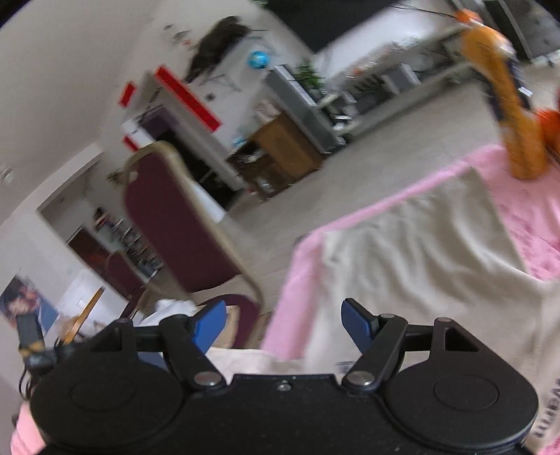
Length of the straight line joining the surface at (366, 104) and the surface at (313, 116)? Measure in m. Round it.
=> 0.5 meters
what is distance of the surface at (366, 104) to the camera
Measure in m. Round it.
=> 2.0 meters
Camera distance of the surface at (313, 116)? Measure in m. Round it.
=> 2.1 meters
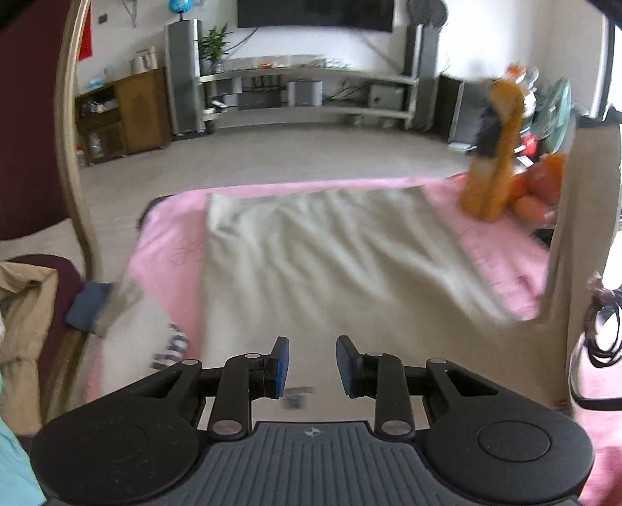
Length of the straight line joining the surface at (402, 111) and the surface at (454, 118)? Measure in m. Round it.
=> 0.4 meters
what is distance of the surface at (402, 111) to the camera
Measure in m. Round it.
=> 2.0 meters
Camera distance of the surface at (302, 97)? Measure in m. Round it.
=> 1.8 meters
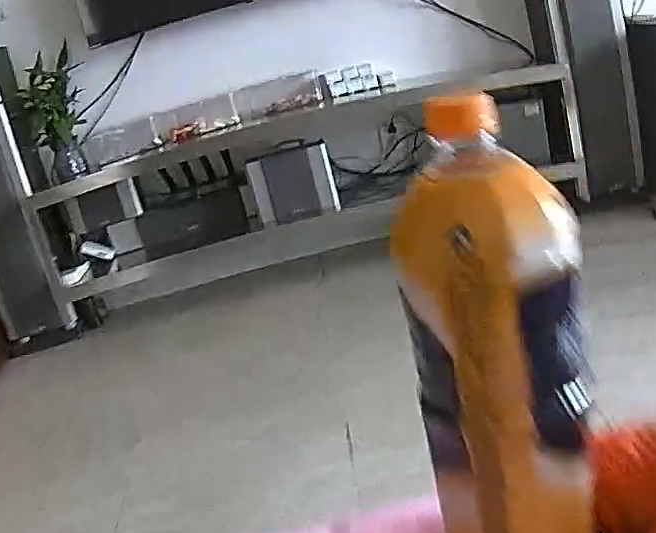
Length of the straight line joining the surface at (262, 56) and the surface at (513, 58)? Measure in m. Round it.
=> 0.8 meters
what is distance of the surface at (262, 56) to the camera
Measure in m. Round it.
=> 2.2 meters
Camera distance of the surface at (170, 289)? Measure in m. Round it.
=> 2.4 meters
